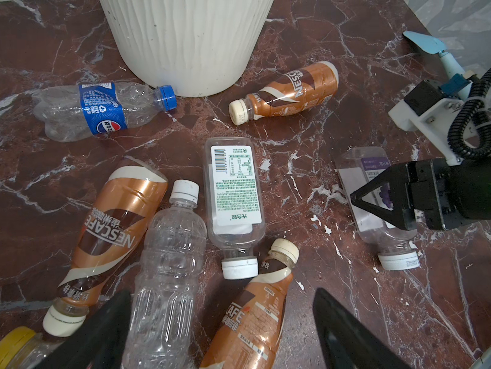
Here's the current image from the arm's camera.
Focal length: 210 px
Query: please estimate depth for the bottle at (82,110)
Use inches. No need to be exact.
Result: Around 9 inches
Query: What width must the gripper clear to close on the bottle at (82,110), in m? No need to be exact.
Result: Around 0.06 meters
